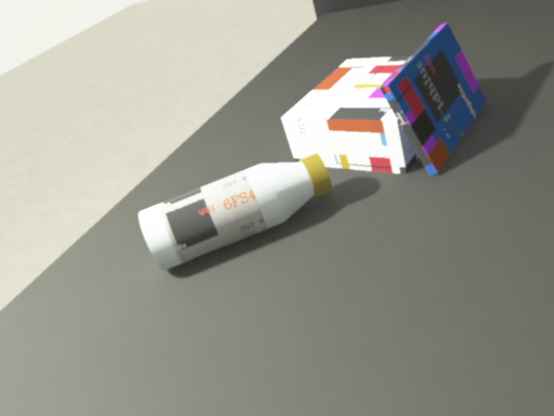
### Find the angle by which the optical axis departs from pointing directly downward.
58 degrees

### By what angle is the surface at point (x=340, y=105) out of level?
0 degrees

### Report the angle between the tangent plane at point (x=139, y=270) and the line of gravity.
90 degrees

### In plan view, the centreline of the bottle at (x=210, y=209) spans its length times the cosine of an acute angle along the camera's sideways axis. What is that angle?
15 degrees

